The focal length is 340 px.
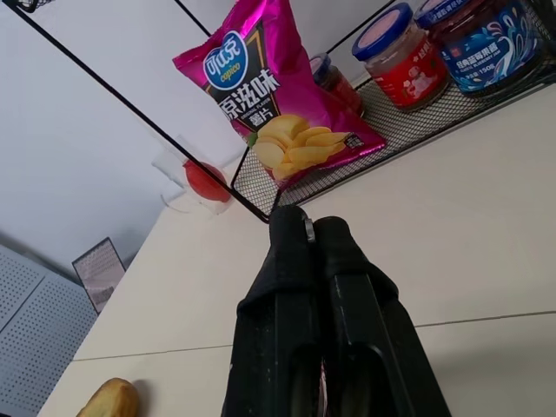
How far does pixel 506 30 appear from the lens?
0.228 m

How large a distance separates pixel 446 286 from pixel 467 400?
0.201 feet

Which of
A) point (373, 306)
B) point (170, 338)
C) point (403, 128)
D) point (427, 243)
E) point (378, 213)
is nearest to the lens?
point (373, 306)

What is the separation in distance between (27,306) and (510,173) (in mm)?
1578

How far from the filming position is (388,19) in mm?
303

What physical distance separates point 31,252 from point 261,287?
1641 mm

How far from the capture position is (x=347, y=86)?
0.389 meters

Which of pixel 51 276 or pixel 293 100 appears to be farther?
pixel 51 276

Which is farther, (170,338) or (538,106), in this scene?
(170,338)

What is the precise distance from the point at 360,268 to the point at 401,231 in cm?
19.4

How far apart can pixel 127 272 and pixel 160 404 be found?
462 millimetres

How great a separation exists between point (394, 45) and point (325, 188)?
14.4 cm

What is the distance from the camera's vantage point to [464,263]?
198mm

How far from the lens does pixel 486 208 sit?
210 mm

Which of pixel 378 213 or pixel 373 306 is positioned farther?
pixel 378 213

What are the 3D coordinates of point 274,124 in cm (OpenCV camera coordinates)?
(0.1, -8.0, 32.8)

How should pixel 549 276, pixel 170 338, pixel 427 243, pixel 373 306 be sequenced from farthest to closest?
pixel 170 338 → pixel 427 243 → pixel 549 276 → pixel 373 306

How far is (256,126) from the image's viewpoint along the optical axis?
33.7cm

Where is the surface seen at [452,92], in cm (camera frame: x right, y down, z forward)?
(16.2, -10.5, 30.8)

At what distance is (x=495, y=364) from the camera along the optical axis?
155mm

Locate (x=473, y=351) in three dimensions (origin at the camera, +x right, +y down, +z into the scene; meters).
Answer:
(0.098, 0.070, 0.165)

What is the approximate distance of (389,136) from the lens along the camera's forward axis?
334 millimetres

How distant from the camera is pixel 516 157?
218 mm
